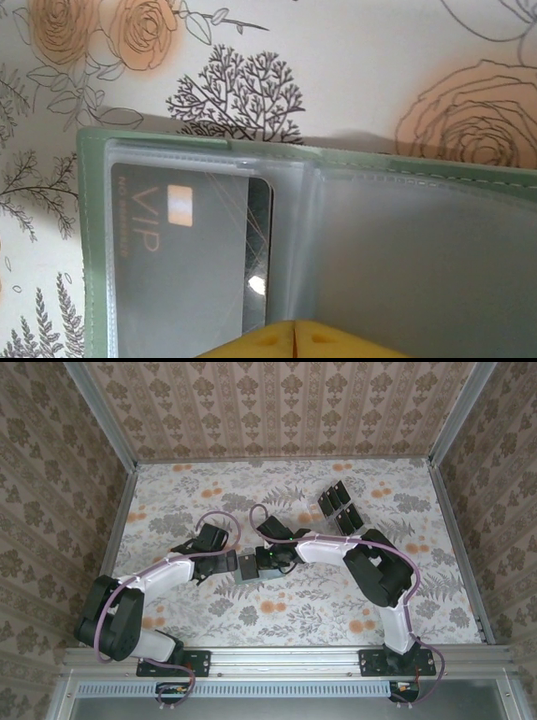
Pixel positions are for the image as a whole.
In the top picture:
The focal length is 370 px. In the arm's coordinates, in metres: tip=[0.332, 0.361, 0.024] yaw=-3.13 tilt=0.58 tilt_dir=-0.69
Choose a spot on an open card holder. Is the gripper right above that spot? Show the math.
Open card holder: pixel (391, 245)
Going straight down, the gripper lands at: (307, 324)
Gap right in the picture ≈ 0.023 m
Gap up in the picture ≈ 0.024 m
Picture right, in the arm's axes = (cos(yaw), sin(yaw)) = (cos(-3.13), sin(-3.13)) = (-1.000, -0.012)
Picture up, in the arm's axes = (-sin(yaw), cos(yaw)) = (0.012, -1.000)
Move = gap right × picture right + gap up × picture up = 0.023 × (-1.000, -0.012) + 0.024 × (0.012, -1.000) = (-0.023, -0.024) m
New position = tip + move = (0.332, 0.361) + (-0.023, -0.024) = (0.309, 0.337) m
Length of the move = √((-0.023)² + (-0.024)²) = 0.033 m
Lined up (within 0.02 m)? 0.033 ≥ 0.02, so no
